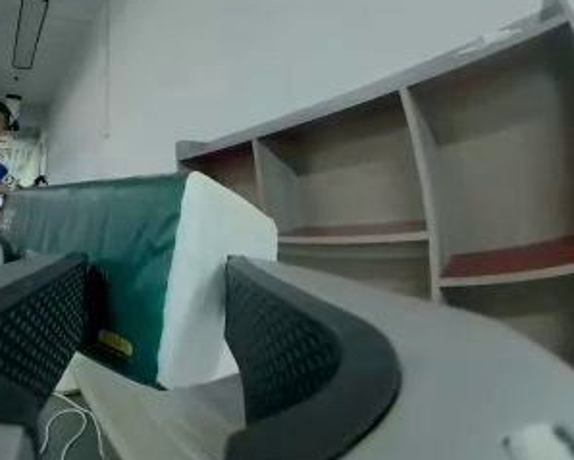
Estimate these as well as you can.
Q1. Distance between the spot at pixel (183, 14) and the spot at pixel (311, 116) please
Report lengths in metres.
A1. 0.844 m

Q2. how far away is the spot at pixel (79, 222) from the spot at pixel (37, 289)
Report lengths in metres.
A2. 0.040 m

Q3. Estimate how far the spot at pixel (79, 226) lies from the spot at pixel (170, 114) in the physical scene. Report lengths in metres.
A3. 1.094 m

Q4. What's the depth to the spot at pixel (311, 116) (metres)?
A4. 0.516 m

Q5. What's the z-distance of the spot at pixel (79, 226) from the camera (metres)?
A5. 0.091 m

